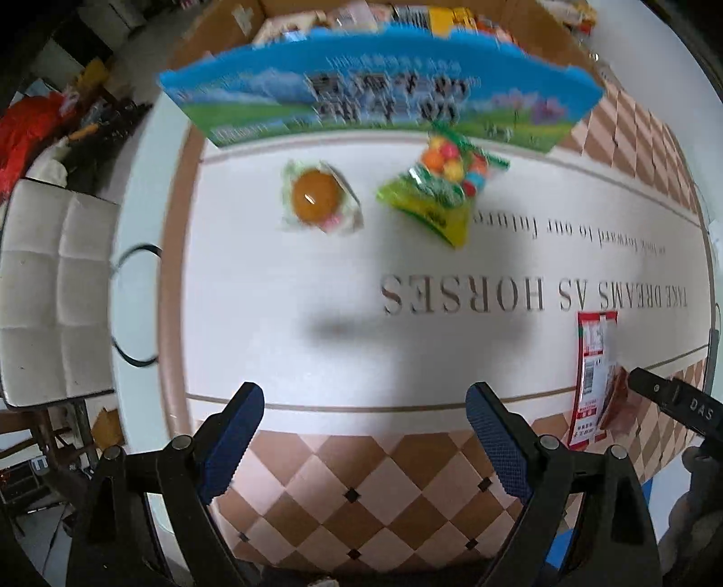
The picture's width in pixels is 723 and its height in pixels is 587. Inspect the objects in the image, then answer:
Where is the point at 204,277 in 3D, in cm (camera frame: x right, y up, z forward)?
(-14.4, 2.7, 21.6)

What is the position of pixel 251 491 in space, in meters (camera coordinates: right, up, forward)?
(-0.112, -0.180, 0.211)

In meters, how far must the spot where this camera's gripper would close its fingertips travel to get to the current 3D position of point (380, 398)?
0.088

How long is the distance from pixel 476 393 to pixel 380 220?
6.25 inches

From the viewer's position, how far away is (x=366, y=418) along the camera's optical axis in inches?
8.27

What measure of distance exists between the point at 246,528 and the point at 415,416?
230 millimetres

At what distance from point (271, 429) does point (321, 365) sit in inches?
2.92

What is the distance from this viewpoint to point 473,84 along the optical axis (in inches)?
4.95

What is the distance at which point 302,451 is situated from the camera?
0.210 m

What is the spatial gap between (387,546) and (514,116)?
409mm

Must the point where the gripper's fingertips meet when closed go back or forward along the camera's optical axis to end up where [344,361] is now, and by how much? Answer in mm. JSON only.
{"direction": "forward", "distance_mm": 81}

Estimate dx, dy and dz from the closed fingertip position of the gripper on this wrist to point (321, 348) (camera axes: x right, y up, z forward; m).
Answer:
(-0.034, 0.003, 0.082)

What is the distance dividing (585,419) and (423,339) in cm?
20.6

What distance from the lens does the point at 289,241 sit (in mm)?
215

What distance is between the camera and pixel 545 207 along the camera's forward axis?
21.3cm

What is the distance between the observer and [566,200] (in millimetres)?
213

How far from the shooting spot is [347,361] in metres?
0.212

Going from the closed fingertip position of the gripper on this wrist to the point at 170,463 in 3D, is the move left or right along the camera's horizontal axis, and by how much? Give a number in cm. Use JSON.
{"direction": "left", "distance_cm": 5.4}

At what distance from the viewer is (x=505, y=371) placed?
0.685 ft

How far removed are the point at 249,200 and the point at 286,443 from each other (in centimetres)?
21.3

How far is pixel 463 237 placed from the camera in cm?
20.4

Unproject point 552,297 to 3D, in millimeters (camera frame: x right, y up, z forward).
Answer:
(167, 9, 210)
